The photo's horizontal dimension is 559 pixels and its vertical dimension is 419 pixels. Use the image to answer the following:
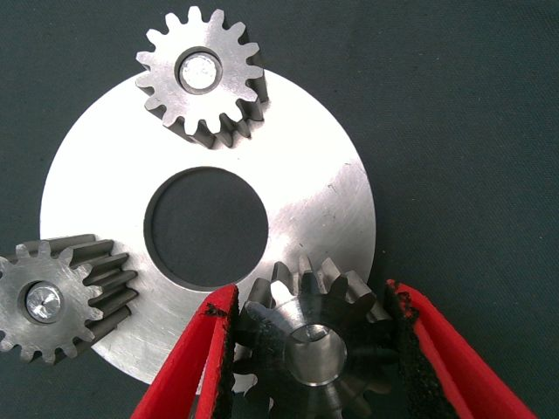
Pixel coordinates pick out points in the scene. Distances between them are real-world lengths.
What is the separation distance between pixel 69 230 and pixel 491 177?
0.18 meters

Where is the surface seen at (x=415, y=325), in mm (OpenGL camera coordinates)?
(30, -27, -76)

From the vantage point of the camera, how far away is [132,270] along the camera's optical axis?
0.14 meters

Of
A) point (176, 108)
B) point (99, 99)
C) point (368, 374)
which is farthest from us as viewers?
point (99, 99)

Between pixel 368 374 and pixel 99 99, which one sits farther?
pixel 99 99

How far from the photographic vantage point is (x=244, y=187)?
141mm

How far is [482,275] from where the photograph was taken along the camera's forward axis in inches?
5.70

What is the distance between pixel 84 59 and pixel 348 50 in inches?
4.49

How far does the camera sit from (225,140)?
0.12 meters

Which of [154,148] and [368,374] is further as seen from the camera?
[154,148]

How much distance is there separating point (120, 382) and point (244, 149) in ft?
0.38

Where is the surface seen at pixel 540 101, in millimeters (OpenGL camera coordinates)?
(110, 45, -143)

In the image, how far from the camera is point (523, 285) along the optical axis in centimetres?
14.5

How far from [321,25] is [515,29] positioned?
84 millimetres

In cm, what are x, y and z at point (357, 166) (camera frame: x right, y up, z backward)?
(2.9, 1.6, -13.6)

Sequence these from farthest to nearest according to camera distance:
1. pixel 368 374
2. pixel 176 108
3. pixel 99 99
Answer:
pixel 99 99 > pixel 176 108 > pixel 368 374

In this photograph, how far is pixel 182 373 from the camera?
0.07 meters

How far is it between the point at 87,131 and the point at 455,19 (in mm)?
162

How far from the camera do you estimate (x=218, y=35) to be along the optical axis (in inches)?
4.29

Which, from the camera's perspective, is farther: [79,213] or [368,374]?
[79,213]

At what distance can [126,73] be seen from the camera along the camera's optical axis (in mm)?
143

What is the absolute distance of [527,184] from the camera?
0.14 metres

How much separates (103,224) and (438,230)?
0.460 feet
